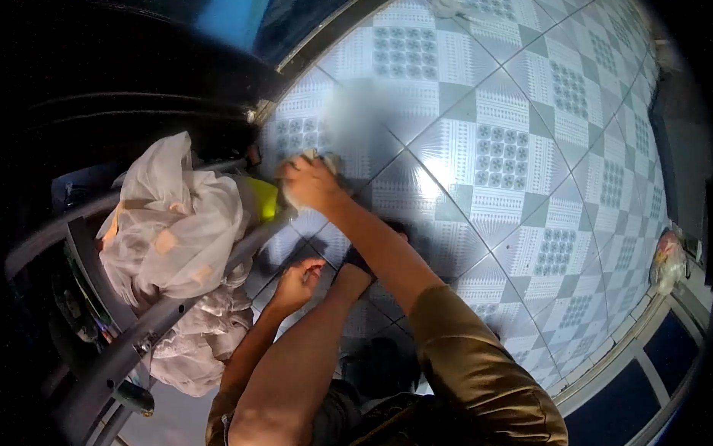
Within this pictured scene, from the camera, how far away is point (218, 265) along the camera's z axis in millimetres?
214

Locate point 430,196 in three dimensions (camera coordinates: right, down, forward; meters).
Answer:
(0.156, -0.056, 0.475)

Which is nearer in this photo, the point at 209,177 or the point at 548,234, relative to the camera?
the point at 209,177

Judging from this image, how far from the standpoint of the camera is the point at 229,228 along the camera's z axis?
0.21m

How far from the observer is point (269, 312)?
35.7 centimetres

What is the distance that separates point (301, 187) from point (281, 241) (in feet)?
0.61

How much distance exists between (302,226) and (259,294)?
0.840 feet

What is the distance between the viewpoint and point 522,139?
400 millimetres

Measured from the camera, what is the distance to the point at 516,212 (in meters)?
0.45

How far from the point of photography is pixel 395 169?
0.47 metres

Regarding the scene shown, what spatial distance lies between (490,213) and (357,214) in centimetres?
30.9

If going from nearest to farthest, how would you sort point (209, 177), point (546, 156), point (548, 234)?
point (209, 177)
point (546, 156)
point (548, 234)

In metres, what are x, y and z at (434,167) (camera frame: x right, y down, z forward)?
(0.161, -0.115, 0.458)

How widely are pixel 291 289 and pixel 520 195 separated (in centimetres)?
51.9

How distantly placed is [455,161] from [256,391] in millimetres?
517

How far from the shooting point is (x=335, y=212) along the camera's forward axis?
1.297 ft

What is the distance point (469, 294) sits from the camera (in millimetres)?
533

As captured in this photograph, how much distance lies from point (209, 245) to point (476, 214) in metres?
0.49

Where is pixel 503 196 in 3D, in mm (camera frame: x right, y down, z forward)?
(326, -61, 447)

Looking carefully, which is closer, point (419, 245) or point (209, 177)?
point (209, 177)

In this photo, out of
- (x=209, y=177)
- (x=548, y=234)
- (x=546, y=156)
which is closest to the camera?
(x=209, y=177)

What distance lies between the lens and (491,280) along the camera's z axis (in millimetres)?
509
